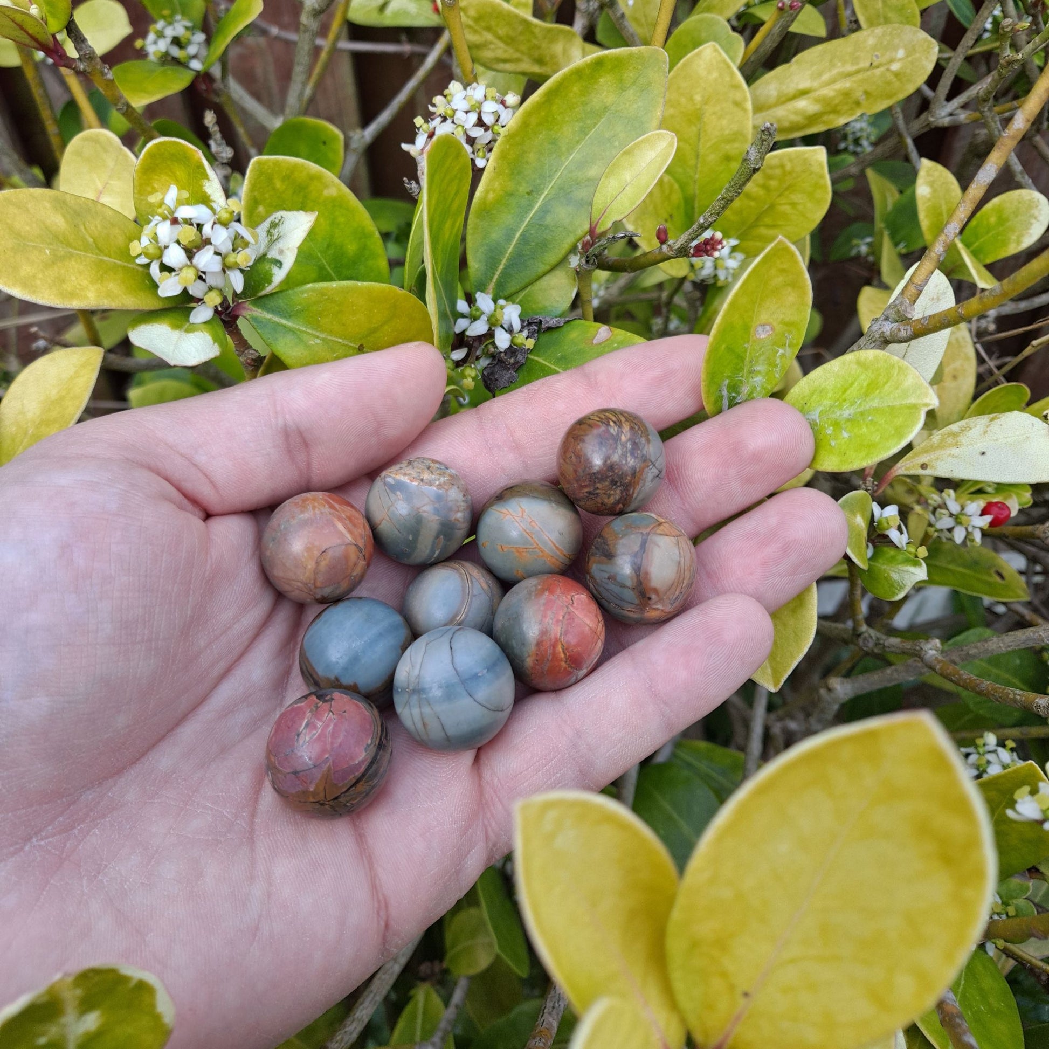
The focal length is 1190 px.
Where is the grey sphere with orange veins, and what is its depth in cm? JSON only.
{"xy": [419, 511], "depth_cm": 22.2}
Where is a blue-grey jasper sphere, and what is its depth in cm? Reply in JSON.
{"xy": [453, 688], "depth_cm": 20.2}
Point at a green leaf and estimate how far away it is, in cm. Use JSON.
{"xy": [565, 171], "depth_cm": 21.9}
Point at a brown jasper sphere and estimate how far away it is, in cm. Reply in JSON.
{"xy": [328, 752], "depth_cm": 19.7}
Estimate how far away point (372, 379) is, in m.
0.22
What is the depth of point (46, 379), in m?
0.23
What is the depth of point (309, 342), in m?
0.21
